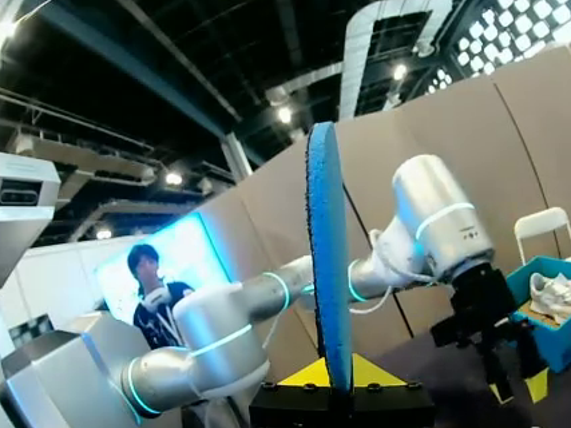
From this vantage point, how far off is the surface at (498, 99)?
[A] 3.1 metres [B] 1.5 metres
[B] 1.5 metres
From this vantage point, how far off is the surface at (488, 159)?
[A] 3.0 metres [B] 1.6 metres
[B] 1.6 metres
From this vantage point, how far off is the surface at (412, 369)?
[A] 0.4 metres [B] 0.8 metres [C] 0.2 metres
[B] 0.8 metres
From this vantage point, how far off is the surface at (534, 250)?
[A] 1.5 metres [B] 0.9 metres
[A] 1.5 metres
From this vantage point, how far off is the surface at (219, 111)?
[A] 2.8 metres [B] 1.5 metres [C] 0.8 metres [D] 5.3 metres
[D] 5.3 metres
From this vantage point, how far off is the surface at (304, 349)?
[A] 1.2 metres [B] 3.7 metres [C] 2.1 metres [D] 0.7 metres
[C] 2.1 metres
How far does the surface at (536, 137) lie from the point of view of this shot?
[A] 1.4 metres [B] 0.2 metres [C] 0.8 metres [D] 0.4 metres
[A] 1.4 metres
